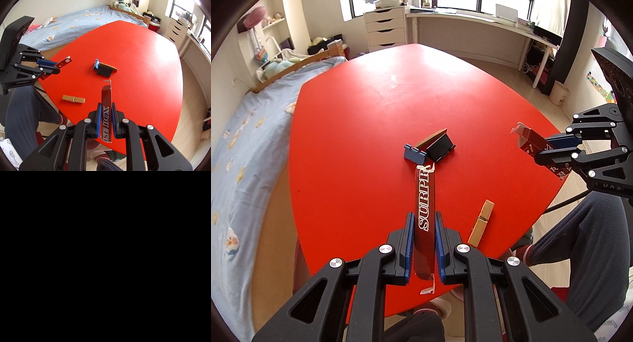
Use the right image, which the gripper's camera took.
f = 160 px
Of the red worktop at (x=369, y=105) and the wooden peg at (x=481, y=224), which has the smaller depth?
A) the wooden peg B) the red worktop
A
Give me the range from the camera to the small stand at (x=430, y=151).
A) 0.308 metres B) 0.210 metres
B
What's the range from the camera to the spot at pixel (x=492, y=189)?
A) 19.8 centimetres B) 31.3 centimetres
A
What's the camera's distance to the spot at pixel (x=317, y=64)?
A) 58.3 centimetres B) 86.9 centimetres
A
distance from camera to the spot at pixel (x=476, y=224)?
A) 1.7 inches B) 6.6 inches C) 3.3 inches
B
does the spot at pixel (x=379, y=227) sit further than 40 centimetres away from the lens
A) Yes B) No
B
